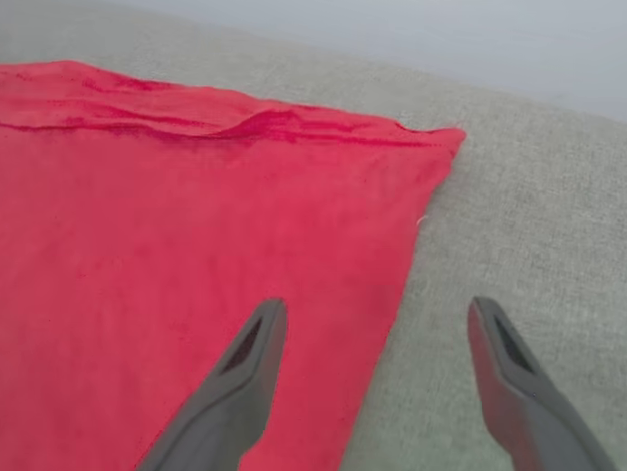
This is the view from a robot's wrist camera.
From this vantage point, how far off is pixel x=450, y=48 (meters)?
Looks like 0.400 m.
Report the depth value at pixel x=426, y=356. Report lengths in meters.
I'd estimate 0.195 m.
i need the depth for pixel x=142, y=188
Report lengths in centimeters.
25.5 cm, roughly.
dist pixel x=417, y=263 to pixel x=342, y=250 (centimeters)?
The distance is about 3.7 cm.
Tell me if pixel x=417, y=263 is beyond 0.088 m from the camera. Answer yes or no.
yes
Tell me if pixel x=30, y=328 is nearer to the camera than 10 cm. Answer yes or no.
no
